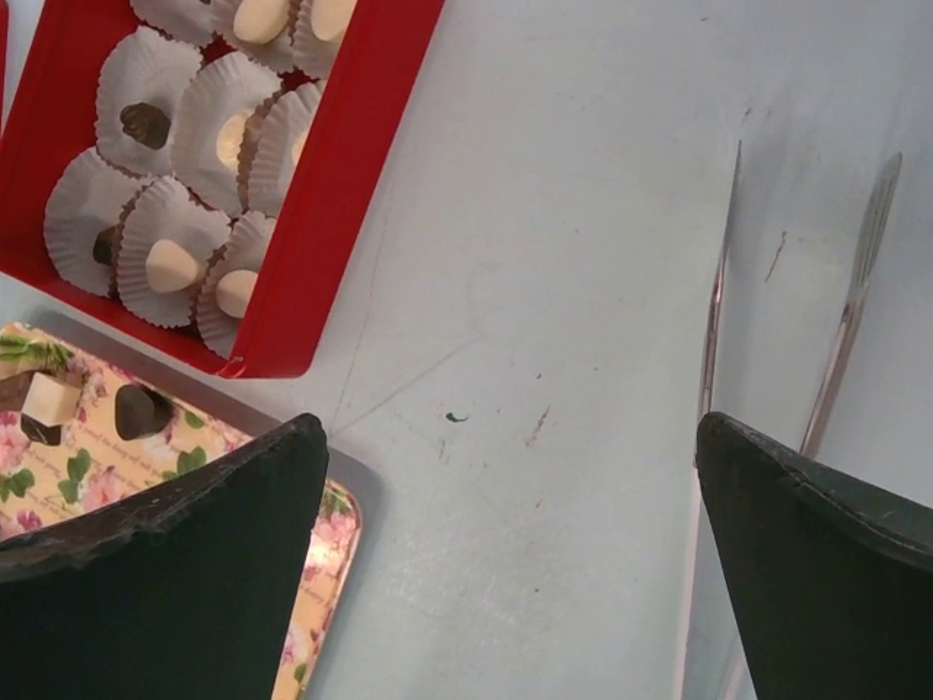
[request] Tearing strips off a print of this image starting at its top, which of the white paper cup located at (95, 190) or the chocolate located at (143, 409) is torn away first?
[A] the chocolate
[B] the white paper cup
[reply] [B]
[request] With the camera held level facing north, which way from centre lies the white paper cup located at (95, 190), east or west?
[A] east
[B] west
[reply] [B]
